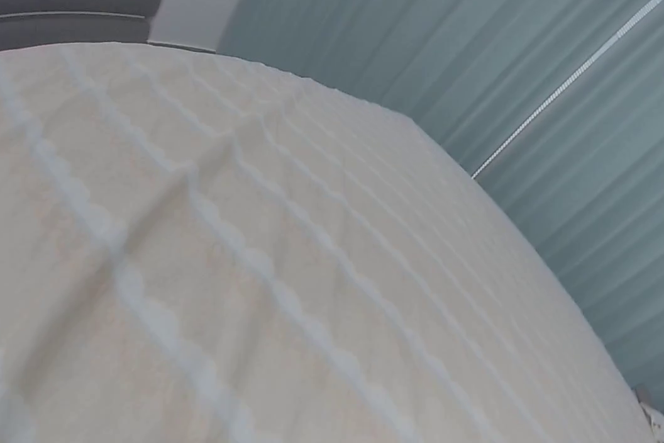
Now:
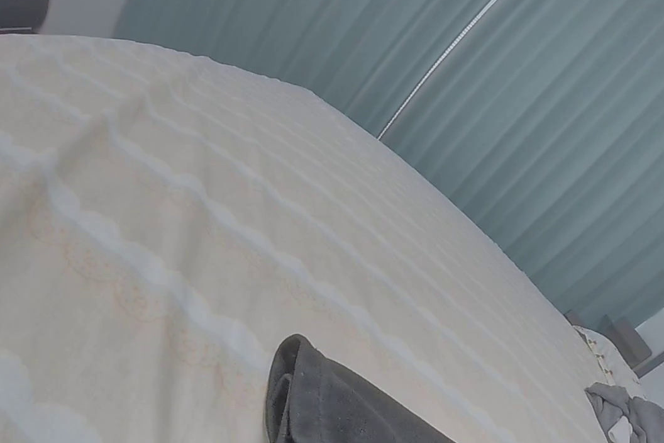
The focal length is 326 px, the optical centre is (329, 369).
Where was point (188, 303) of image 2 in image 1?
[232, 418]
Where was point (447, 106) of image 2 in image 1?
[549, 152]
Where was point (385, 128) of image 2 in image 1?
[482, 166]
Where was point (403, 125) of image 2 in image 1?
[501, 165]
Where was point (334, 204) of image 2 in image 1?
[409, 277]
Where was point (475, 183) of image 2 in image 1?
[566, 235]
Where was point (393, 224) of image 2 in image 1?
[469, 297]
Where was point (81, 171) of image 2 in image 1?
[151, 243]
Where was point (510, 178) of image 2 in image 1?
[603, 236]
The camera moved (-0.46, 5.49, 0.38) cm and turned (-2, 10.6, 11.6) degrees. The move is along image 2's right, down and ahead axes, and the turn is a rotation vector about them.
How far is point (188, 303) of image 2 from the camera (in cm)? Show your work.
Match in image 1: (232, 418)
Lens distortion: too large to triangulate
Depth by eye ≈ 12.7 cm
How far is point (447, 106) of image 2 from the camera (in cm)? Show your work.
Match in image 1: (549, 152)
Lens distortion: too large to triangulate
Depth by eye ≈ 108.5 cm
